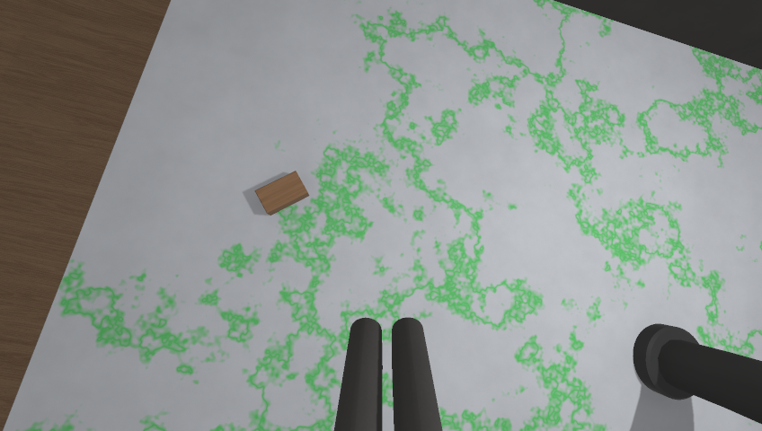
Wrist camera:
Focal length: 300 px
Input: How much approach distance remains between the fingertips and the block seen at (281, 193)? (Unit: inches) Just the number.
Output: 10.0
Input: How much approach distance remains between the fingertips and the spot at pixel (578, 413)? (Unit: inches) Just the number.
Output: 8.1
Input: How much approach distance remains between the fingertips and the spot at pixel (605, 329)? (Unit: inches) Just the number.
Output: 10.1
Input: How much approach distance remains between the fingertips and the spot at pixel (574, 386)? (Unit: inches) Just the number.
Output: 8.6
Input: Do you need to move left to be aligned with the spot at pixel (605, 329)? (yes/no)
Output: No.
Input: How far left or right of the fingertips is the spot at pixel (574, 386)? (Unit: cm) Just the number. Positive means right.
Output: 24.4
